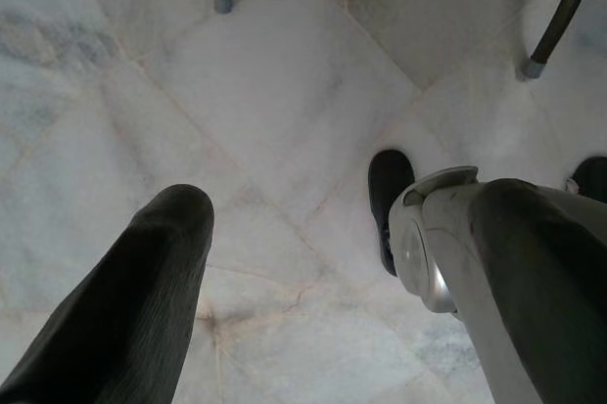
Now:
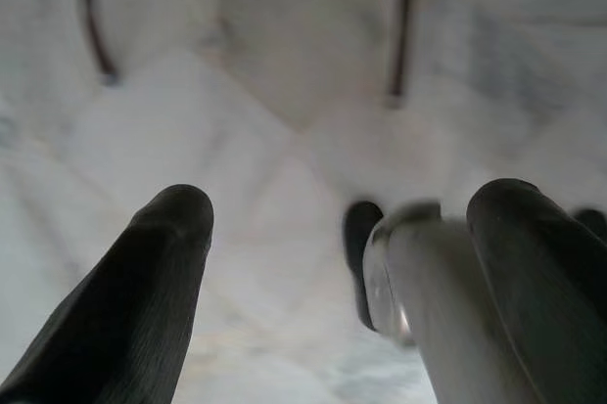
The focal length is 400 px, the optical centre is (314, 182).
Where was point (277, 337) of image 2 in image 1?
[368, 295]
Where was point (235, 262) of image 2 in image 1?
[335, 215]
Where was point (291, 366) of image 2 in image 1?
[377, 324]
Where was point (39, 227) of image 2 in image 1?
[128, 153]
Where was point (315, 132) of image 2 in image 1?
[441, 91]
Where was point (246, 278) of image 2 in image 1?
[344, 232]
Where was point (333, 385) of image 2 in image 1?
[416, 348]
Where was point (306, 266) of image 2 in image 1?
hidden
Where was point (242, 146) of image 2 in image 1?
[361, 95]
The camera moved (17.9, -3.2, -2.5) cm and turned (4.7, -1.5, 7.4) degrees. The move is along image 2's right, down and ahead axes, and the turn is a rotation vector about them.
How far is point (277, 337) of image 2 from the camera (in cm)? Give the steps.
In image 1: (368, 295)
Lens distortion: small
Without the rotation = (368, 295) rotated by (-4.7, 1.5, -7.4) degrees = (397, 323)
Disparity in x = 397 − 277 = 120 px
Pixels from centre = 397 − 314 = 83 px
Depth = (focal length × move right − pixels from centre × move ahead) ÷ disparity = (400 × 17.9 − 83 × (-2.5)) ÷ 120 = (7160 − (-207.5)) ÷ 120 = 7367.5 ÷ 120 = 61.4 cm
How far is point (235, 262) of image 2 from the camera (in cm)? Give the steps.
In image 1: (335, 215)
Lens distortion: small
Without the rotation = (335, 215) rotated by (-4.7, 1.5, -7.4) degrees = (352, 245)
Disparity in x = 352 − 235 = 117 px
Pixels from centre = 352 − 314 = 38 px
Depth = (focal length × move right − pixels from centre × move ahead) ÷ disparity = (400 × 17.9 − 38 × (-2.5)) ÷ 117 = (7160 − (-95)) ÷ 117 = 7255 ÷ 117 = 62.0 cm
